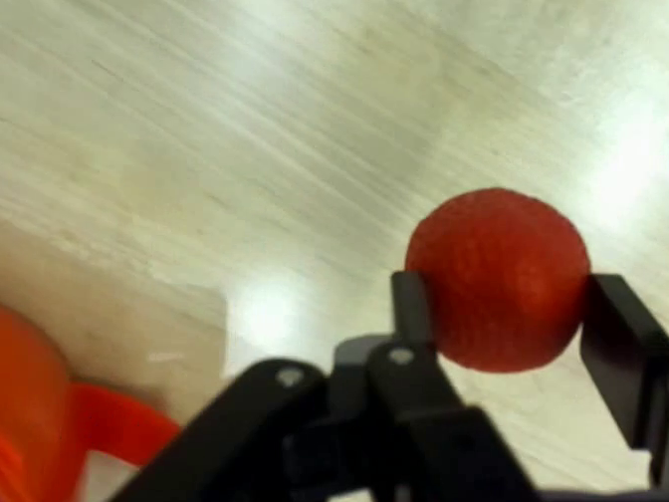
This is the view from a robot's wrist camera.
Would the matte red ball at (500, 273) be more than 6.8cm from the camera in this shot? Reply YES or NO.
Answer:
YES
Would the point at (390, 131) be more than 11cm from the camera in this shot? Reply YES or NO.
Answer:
YES
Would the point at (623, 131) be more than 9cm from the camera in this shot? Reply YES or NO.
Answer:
YES
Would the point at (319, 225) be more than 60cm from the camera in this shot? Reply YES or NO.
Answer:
NO
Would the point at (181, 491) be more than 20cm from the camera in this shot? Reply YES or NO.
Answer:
NO
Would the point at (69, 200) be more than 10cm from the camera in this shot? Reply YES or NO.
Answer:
YES
